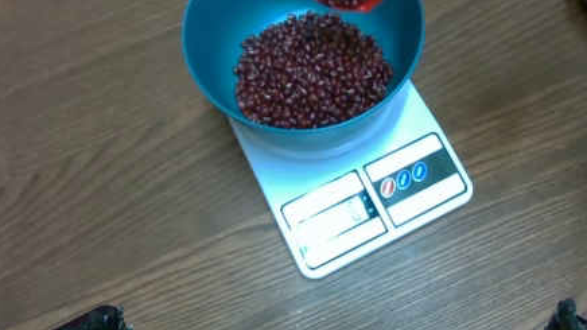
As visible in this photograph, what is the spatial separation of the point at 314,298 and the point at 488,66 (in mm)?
260

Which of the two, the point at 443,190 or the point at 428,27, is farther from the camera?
the point at 428,27

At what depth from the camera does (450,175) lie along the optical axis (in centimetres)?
34.1

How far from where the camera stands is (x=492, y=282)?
0.325m

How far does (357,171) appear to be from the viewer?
34.8 cm

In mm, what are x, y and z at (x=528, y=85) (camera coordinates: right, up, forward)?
(214, 73, 378)

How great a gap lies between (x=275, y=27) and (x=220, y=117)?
0.094 m

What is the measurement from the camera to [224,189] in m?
0.380

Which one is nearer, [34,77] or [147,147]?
[147,147]

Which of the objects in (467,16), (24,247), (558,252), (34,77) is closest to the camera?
(558,252)

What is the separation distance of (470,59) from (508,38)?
45 millimetres

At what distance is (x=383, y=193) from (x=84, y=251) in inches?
9.81

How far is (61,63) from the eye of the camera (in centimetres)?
44.7

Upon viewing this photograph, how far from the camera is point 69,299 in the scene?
1.193ft

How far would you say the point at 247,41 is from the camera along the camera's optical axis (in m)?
0.373

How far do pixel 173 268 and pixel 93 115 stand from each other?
0.166 metres

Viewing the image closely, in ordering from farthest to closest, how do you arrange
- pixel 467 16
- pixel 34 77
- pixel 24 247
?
pixel 34 77 → pixel 467 16 → pixel 24 247

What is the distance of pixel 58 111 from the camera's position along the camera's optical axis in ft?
1.405

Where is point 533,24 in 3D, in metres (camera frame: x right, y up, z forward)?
(0.231, 0.135, 0.399)

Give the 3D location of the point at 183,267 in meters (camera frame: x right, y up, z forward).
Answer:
(-0.087, -0.083, 0.361)

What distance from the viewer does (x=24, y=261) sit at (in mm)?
380

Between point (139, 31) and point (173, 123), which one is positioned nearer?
point (173, 123)

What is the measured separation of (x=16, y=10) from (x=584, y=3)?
0.568 m
